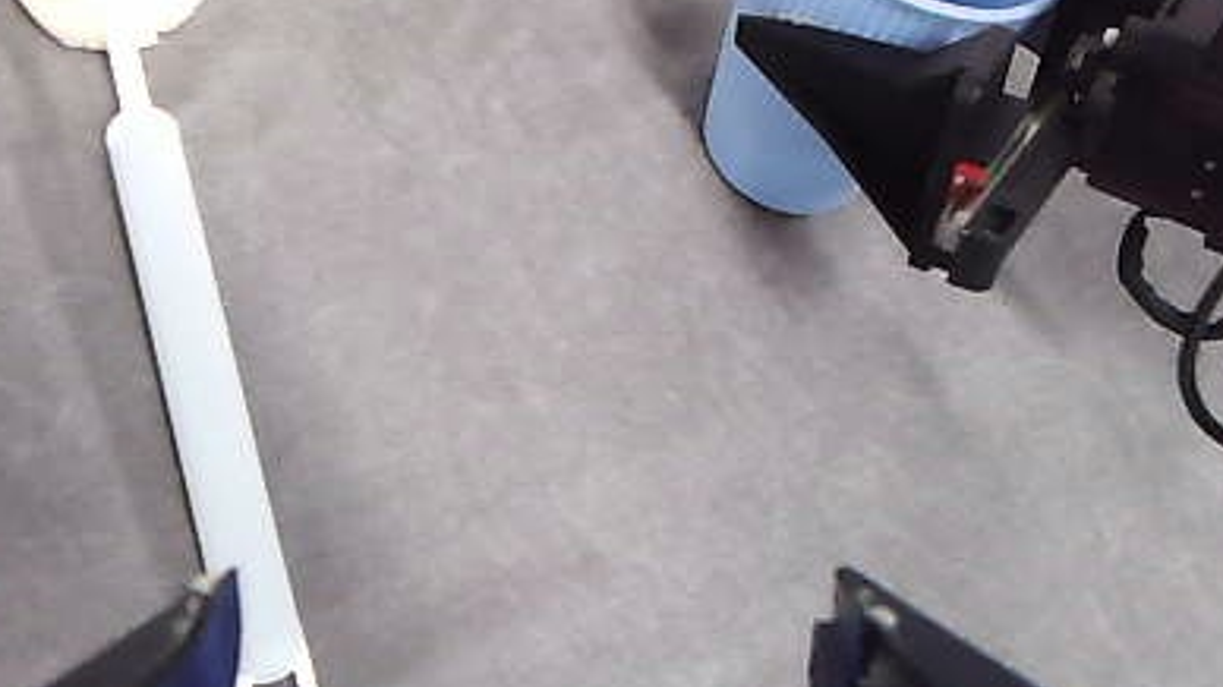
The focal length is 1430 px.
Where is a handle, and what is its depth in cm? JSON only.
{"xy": [143, 140], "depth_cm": 38.0}
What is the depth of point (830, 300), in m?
0.452
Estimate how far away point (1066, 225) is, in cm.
49.8
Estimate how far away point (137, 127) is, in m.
0.383
